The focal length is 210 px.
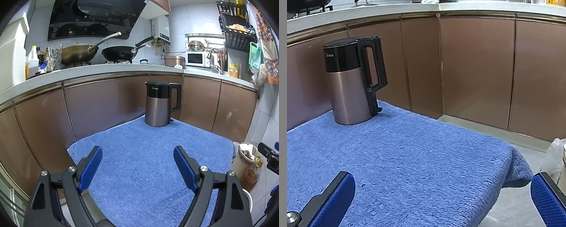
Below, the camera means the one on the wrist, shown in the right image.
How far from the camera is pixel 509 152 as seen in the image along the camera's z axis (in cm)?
42.3

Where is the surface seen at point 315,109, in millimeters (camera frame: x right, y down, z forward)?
(-404, -15, 674)

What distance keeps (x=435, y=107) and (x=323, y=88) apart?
76.7 cm

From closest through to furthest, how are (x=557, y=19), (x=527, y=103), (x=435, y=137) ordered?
(x=435, y=137) < (x=557, y=19) < (x=527, y=103)

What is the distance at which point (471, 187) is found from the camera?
0.346m

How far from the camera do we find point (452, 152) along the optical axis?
0.445 metres

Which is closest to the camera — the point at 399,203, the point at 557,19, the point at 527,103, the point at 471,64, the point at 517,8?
the point at 399,203

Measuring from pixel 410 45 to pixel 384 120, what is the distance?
0.545 m

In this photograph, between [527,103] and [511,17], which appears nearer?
[511,17]

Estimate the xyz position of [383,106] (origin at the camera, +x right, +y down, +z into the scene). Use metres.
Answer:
(-0.146, -0.023, 0.694)

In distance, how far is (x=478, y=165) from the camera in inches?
15.56

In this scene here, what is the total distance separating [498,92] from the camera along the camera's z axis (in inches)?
43.15

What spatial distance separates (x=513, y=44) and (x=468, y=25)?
265mm

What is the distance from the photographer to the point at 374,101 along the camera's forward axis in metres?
0.629

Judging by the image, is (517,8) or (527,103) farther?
(527,103)

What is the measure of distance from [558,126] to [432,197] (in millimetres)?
930

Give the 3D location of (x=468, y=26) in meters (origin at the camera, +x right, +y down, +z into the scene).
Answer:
(0.224, -0.477, 1.042)

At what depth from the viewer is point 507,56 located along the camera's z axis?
0.979m

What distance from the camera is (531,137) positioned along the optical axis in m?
1.073

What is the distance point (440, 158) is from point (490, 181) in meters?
0.120

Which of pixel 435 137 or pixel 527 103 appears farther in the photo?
pixel 527 103

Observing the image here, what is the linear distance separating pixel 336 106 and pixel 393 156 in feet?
0.895

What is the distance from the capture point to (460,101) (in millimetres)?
1280
